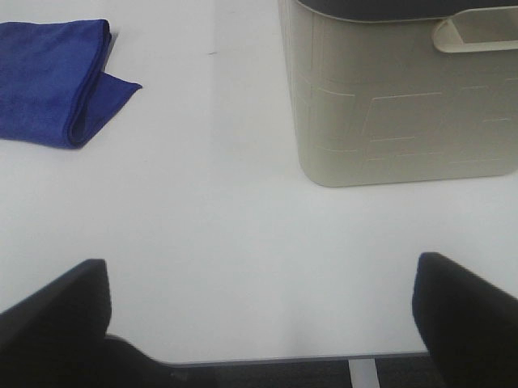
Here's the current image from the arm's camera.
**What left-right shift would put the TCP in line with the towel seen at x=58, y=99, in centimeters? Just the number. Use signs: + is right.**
-21

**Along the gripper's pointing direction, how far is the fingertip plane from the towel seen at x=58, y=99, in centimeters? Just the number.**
34

